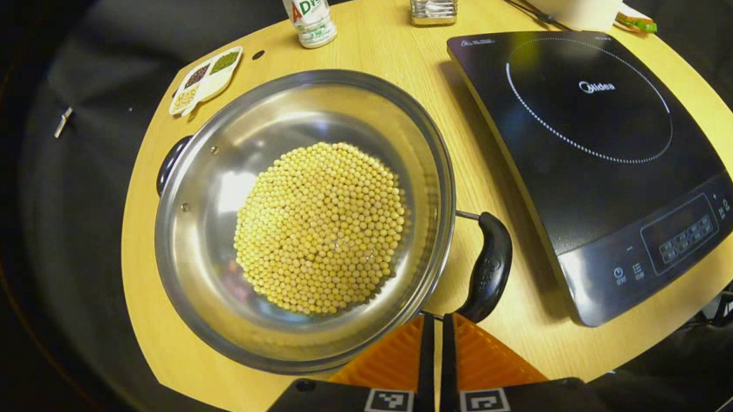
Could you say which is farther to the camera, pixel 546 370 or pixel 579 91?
pixel 579 91

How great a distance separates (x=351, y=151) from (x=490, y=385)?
0.789 feet

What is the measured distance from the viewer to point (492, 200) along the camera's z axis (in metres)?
0.227

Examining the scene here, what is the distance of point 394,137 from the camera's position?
0.759 feet

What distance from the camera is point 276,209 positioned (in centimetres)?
26.7

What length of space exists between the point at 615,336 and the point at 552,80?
0.935 ft

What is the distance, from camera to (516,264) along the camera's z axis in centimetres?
20.0

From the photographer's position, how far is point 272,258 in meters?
0.250

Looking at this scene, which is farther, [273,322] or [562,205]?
[273,322]

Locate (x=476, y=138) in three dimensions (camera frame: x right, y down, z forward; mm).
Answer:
(109, -78, 255)

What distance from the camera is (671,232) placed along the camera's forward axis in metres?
0.117

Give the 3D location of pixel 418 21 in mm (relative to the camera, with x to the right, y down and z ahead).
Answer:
(61, -331, 344)

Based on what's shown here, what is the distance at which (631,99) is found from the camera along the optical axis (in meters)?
0.162

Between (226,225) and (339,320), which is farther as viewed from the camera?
(226,225)

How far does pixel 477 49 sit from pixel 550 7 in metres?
0.267

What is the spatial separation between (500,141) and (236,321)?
0.940 ft

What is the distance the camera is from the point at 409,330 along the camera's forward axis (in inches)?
4.72

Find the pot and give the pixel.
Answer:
(186, 221)
